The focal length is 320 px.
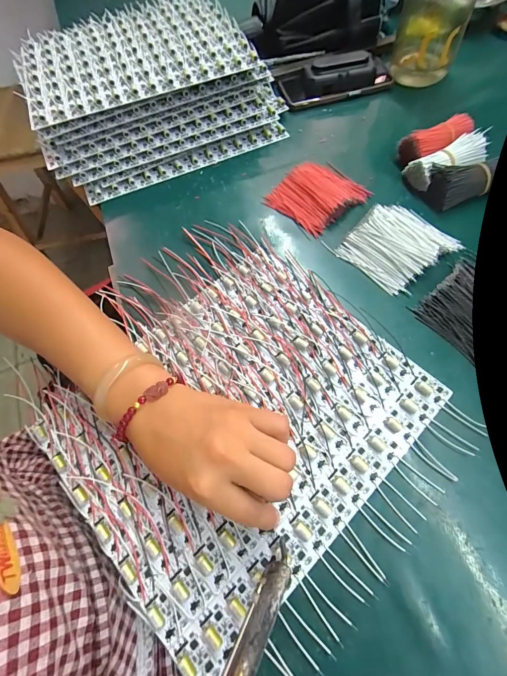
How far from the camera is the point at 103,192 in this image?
42.5 cm

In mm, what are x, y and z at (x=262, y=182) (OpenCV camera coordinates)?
(12, -203, 422)

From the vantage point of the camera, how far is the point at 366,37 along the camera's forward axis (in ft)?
1.62

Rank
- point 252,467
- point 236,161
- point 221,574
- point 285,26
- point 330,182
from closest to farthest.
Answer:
1. point 252,467
2. point 221,574
3. point 330,182
4. point 236,161
5. point 285,26

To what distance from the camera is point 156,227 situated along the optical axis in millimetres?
405

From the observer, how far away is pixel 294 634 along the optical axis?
21.9 centimetres

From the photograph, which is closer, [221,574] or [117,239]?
[221,574]

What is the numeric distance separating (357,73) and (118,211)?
0.39 meters

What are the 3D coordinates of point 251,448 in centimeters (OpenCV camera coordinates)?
(-0.2, 7.2, 20.8)

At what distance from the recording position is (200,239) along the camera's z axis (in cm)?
38.2

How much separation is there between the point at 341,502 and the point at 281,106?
0.51m

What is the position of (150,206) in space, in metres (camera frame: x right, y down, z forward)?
(-0.136, -0.174, 0.426)

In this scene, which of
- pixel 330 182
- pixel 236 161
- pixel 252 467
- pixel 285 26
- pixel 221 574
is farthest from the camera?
pixel 285 26

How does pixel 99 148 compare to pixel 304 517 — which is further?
pixel 99 148

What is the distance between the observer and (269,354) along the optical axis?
30.9cm

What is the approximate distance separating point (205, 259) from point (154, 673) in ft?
1.25

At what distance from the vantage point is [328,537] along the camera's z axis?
0.24 metres

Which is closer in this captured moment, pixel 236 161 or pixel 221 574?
pixel 221 574

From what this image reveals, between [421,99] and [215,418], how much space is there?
561 mm

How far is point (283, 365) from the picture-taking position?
0.30 m

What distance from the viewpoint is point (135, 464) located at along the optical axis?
0.889 feet

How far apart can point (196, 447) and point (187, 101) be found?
17.32 inches

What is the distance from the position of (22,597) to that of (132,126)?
480 mm
